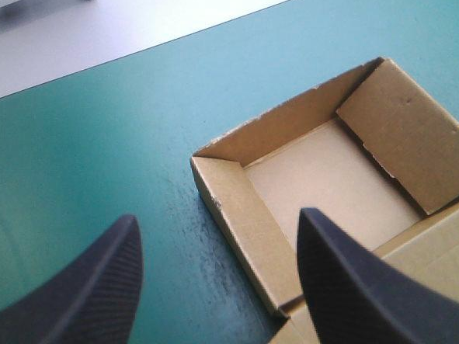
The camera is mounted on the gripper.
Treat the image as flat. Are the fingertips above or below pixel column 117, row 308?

The fingertips appear above pixel column 117, row 308 in the image.

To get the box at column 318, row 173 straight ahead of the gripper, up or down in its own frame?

It's down in the gripper's frame.

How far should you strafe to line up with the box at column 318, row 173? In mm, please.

Just about 145mm right.

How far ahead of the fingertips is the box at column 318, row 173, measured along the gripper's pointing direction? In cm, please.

Something like 38cm.

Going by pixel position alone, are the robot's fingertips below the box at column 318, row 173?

Yes.

